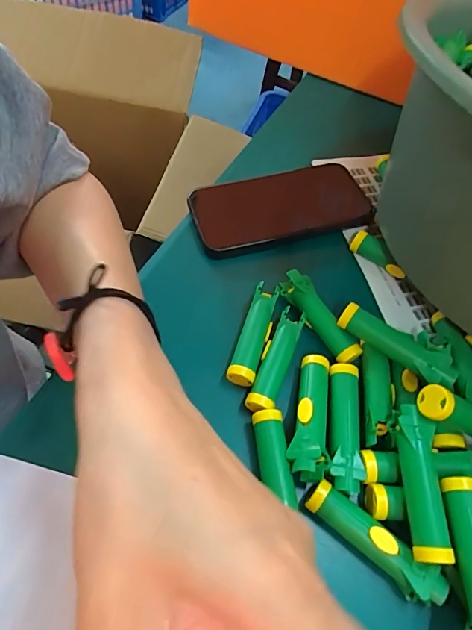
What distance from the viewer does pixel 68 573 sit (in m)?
0.222

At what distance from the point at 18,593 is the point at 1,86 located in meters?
0.286

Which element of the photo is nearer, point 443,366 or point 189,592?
point 189,592

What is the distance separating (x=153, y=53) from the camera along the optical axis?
83.9cm

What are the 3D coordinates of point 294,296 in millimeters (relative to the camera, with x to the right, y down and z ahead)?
(46, -15, 327)

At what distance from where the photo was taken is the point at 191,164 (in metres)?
0.856

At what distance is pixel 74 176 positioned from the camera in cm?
26.7

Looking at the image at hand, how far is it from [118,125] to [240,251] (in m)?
0.664

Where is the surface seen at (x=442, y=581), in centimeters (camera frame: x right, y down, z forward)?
(11.0, 14.1, 23.4)

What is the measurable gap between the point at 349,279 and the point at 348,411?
5.15 inches

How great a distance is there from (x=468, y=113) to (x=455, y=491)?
0.197 meters

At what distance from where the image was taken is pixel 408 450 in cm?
25.1

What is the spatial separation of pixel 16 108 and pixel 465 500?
1.128 feet

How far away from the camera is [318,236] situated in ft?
1.244

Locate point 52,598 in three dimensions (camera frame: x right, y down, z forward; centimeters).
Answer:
(-9.4, 14.4, 21.8)

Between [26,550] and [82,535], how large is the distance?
13.9 cm

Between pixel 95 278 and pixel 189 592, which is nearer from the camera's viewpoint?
pixel 189 592

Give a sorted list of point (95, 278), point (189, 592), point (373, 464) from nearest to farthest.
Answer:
point (189, 592)
point (95, 278)
point (373, 464)

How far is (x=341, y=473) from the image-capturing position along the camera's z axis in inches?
10.12

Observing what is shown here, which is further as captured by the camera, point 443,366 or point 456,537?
point 443,366

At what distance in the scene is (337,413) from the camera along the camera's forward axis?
0.282 metres

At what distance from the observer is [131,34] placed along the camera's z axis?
2.741 ft

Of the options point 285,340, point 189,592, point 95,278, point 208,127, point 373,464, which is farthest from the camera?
point 208,127
